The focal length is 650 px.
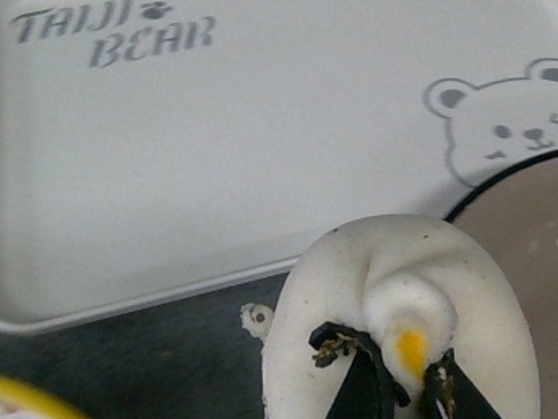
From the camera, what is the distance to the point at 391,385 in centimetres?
8.4

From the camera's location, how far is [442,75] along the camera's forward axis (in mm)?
400

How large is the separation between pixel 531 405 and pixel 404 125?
28.7 centimetres

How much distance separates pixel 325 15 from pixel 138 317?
24.7cm

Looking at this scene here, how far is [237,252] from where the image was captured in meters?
0.322

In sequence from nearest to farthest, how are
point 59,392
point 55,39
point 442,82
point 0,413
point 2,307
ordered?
point 0,413
point 59,392
point 2,307
point 442,82
point 55,39

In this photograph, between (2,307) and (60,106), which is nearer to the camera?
(2,307)

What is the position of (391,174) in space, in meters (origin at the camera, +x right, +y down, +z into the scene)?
(0.062, -0.019, 0.351)

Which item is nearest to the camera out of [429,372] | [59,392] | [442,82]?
[429,372]

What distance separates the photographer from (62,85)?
409 mm

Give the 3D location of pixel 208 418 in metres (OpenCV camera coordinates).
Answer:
(-0.029, 0.087, 0.270)

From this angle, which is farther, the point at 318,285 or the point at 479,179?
the point at 479,179

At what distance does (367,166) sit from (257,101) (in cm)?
8.2

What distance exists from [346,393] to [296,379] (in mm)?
19

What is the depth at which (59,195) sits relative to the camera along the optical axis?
1.159ft

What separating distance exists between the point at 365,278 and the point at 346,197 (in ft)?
0.797

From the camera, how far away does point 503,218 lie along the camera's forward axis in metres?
0.274

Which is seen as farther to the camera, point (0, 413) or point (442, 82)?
point (442, 82)

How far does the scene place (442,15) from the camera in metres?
0.437

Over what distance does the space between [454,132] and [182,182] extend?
157 mm

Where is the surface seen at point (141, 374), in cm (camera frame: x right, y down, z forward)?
(-5.9, 7.1, 28.4)

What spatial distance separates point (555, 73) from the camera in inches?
15.48

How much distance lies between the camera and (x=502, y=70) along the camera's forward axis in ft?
1.309
